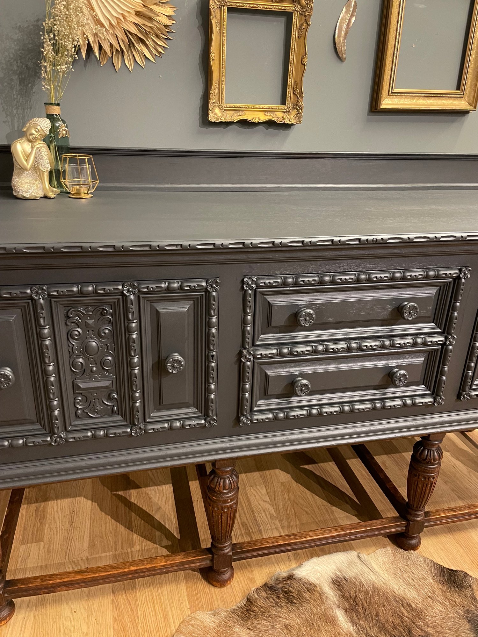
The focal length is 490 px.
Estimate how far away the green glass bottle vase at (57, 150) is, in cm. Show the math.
Endpoints: (59, 104), (60, 193)
True span ~ 25.8 cm
Apparent span = sqrt((60 - 59)**2 + (193 - 104)**2) = 89 px
Depth = focal length * true span / apparent span = 490 * 25.8 / 89 = 142.0 cm
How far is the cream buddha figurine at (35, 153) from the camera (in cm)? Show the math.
Endpoints: (28, 121), (39, 199)
True span ~ 21.8 cm
Apparent span = sqrt((39 - 28)**2 + (199 - 121)**2) = 79 px
Depth = focal length * true span / apparent span = 490 * 21.8 / 79 = 135.2 cm
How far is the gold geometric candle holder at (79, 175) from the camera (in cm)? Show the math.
Endpoints: (79, 153), (79, 198)
True span ~ 12.9 cm
Apparent span = 198 - 153 = 45 px
Depth = focal length * true span / apparent span = 490 * 12.9 / 45 = 140.5 cm
